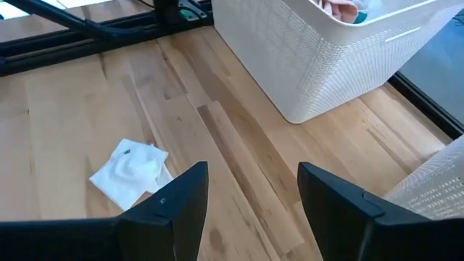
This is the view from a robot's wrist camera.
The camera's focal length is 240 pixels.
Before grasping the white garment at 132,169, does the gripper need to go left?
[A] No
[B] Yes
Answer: B
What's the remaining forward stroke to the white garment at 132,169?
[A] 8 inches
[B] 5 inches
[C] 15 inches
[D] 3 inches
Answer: A
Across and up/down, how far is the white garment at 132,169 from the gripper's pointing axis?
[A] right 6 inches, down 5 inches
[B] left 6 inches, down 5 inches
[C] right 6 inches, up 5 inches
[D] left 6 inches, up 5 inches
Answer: B
